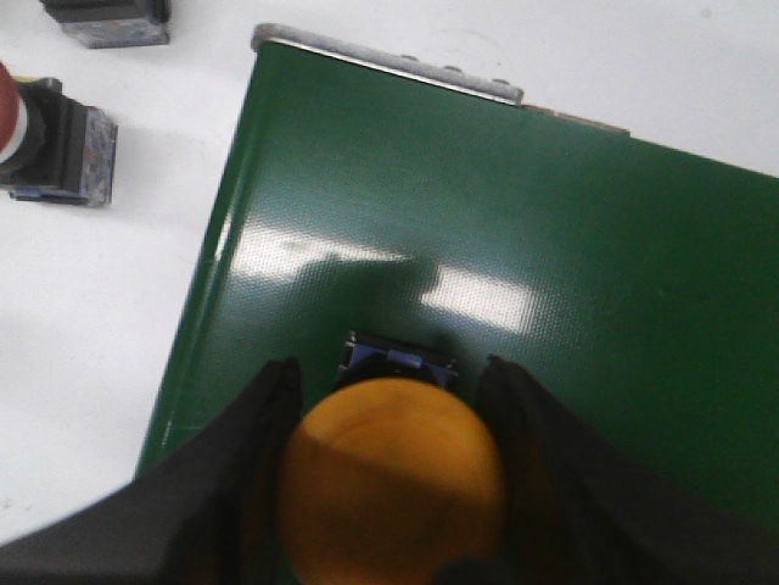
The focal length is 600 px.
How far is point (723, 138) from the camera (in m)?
0.24
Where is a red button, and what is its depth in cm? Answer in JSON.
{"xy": [43, 128], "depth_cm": 18.9}
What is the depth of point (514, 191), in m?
0.17
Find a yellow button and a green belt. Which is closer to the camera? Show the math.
Yellow button: at (390, 483), depth ≈ 9.6 cm
Green belt: at (547, 244), depth ≈ 17.0 cm
Compare the depths: 9.6 < 17.0
Closer: yellow button
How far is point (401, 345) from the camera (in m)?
0.14
